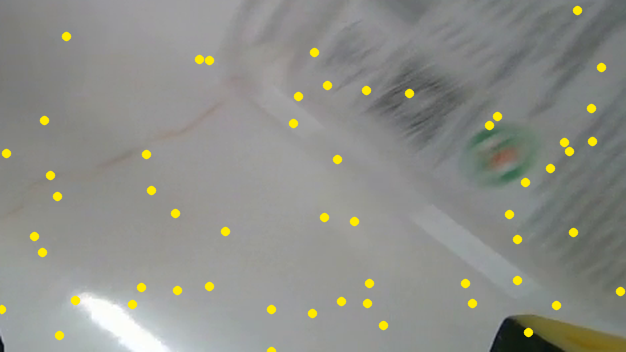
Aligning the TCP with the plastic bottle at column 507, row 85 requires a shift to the right.
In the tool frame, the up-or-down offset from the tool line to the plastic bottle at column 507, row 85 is 2.0 cm up.
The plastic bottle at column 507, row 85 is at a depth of 15.6 cm.
